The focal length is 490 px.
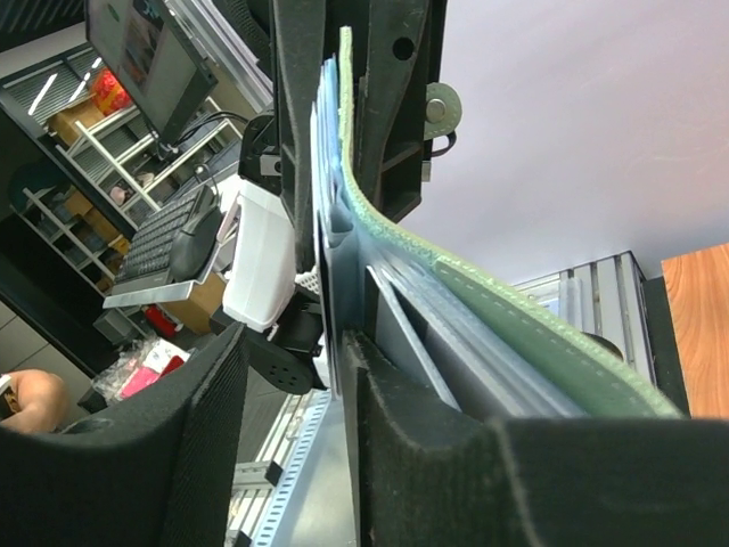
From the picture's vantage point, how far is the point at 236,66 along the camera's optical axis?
0.627 meters

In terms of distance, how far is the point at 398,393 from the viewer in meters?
0.091

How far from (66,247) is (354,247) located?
15.669 feet

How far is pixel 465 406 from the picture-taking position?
0.093 metres

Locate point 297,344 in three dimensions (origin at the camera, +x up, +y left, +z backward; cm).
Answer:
(-7.0, 6.7, -48.2)

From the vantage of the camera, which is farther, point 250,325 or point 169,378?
point 250,325

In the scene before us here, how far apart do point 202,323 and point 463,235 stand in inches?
152.06

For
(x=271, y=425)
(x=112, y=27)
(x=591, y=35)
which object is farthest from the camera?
(x=271, y=425)

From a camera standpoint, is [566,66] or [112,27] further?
[112,27]

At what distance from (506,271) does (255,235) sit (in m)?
0.456

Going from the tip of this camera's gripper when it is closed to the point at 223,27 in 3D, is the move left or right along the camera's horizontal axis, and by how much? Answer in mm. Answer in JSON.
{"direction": "left", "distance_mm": 159}

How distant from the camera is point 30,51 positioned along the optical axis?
3820 millimetres

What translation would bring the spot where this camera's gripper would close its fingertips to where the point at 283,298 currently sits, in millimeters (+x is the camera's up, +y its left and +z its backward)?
(-4, 54, -294)

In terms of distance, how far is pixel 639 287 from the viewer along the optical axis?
631 millimetres

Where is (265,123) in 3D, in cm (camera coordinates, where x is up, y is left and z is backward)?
(9.7, 6.4, -31.1)

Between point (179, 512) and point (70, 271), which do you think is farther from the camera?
point (70, 271)

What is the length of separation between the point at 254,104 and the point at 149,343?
3.547 meters

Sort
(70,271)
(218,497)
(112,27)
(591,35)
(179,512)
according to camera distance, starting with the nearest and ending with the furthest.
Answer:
(179,512), (218,497), (591,35), (112,27), (70,271)

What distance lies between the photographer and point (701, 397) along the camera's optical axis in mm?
472

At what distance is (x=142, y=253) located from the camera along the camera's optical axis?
0.714m

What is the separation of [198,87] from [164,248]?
217 millimetres

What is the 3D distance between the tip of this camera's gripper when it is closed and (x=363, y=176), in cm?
5.8

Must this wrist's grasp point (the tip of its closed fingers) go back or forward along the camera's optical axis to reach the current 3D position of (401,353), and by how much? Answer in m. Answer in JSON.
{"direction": "back", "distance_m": 0.038}

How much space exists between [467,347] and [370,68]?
4.52 inches

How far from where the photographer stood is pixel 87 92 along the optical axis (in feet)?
12.904

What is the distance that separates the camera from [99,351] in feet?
12.956

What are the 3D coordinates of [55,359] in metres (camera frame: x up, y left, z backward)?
(-0.676, 2.423, -3.601)
